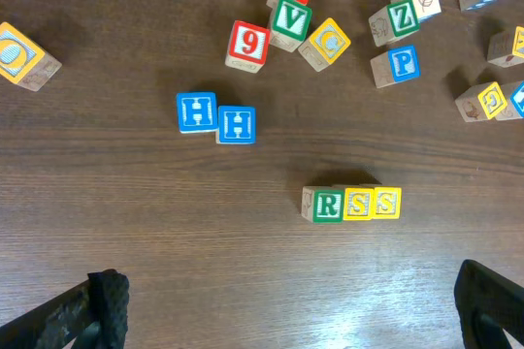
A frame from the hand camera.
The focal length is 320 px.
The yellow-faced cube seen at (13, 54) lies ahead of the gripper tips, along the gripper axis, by 15.8 centimeters.
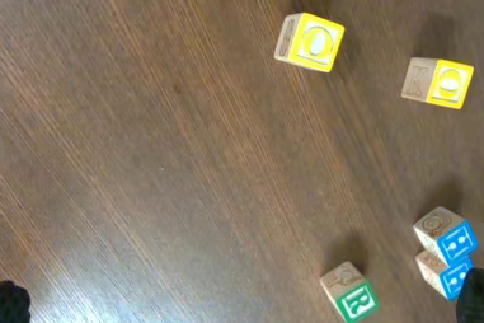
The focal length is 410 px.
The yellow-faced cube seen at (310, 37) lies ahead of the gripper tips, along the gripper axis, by 19.3 centimeters.
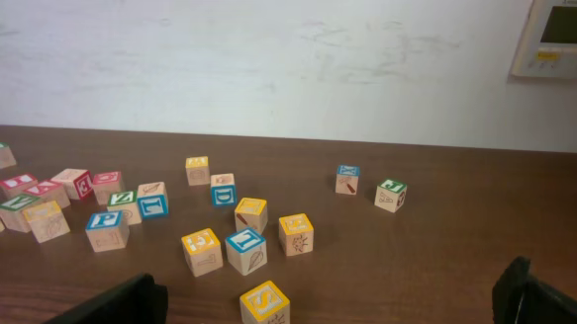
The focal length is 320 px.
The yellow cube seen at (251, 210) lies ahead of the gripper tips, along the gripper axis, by 24.8 centimeters.
